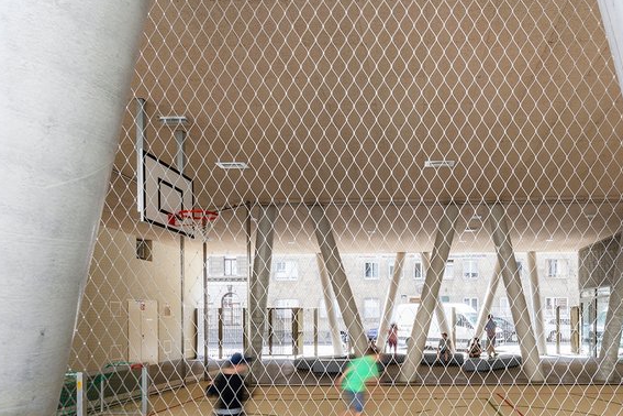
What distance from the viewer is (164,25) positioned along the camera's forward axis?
4314 mm

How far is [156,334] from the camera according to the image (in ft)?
48.6

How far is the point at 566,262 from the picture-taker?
2548cm

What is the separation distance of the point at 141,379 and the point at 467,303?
71.3 ft

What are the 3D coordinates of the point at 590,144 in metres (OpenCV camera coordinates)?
(3.15, -0.72, 6.76)

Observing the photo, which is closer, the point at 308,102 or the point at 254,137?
the point at 308,102

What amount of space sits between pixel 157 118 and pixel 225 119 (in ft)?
2.15

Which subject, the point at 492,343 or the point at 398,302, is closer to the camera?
the point at 492,343

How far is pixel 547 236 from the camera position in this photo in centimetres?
1533

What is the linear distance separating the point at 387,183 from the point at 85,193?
8338 mm

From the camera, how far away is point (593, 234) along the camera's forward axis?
1493 cm

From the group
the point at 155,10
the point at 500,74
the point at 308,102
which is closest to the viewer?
the point at 155,10

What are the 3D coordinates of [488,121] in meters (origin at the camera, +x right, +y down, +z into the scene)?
(1.78, -0.87, 6.13)

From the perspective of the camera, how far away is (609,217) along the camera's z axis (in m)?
12.3

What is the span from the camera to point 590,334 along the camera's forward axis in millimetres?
16136

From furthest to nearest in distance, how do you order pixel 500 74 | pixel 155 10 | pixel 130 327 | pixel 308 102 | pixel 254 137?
pixel 130 327 → pixel 254 137 → pixel 308 102 → pixel 500 74 → pixel 155 10

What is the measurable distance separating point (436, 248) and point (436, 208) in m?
0.82

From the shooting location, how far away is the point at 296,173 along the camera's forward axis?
8858 millimetres

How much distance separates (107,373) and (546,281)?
21041 millimetres

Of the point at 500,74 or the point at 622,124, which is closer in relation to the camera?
the point at 500,74

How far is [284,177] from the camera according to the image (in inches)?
358

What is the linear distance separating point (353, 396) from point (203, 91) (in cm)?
348

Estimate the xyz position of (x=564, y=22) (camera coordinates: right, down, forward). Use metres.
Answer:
(1.72, -1.26, 4.10)
